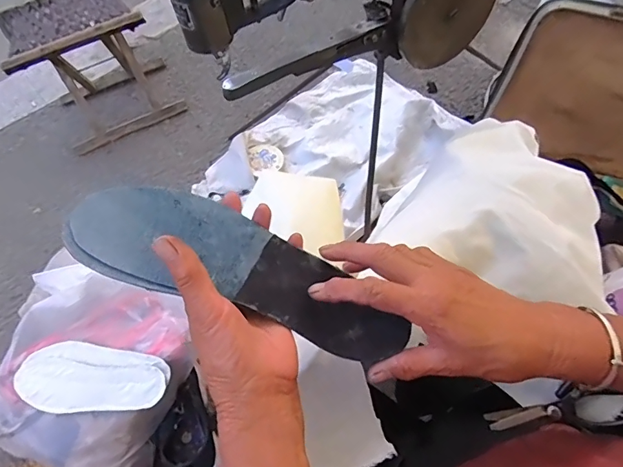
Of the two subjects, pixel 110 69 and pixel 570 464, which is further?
pixel 110 69

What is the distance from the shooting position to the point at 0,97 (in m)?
1.367

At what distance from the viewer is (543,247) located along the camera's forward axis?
0.454 m

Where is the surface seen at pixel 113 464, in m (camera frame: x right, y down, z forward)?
(-0.325, 0.378, 0.700)

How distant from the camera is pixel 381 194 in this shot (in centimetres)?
104.0

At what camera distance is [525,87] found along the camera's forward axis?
0.901 meters

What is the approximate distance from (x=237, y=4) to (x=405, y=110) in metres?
0.667

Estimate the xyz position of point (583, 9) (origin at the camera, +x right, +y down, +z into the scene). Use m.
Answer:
(0.455, -0.376, 0.755)

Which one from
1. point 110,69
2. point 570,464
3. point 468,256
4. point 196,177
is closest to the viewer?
point 570,464

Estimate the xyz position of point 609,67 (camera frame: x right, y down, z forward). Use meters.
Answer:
(0.541, -0.302, 0.819)

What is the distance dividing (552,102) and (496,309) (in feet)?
2.505

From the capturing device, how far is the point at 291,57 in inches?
24.60

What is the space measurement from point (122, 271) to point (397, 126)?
0.916 metres

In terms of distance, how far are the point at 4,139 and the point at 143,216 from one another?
48.61 inches

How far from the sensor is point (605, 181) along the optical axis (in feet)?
3.146

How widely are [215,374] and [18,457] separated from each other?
784 millimetres

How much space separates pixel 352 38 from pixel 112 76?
0.983 m

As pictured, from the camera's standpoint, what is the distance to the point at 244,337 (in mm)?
277

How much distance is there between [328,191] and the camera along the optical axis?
0.521 meters

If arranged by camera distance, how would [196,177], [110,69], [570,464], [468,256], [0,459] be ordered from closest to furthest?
[570,464] → [468,256] → [0,459] → [196,177] → [110,69]

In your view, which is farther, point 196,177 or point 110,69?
point 110,69

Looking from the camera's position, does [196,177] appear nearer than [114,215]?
No

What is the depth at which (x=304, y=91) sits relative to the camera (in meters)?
1.227
